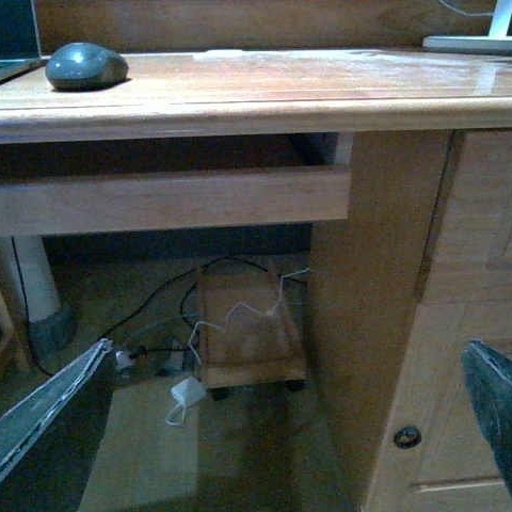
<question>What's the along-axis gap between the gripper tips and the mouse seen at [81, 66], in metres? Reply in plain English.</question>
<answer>In the pointing direction, the distance still to close between the jaws and the mouse seen at [81, 66] is 0.34 metres.</answer>
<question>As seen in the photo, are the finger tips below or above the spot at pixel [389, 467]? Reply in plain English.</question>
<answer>In the photo, the finger tips are above the spot at pixel [389, 467].</answer>
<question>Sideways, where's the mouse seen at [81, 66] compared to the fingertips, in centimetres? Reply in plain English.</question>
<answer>Relative to the jaws, the side-to-side position of the mouse seen at [81, 66] is 16 centimetres to the left.</answer>
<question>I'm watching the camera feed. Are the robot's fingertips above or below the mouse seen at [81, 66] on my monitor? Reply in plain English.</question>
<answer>In the photo, the robot's fingertips are below the mouse seen at [81, 66].</answer>
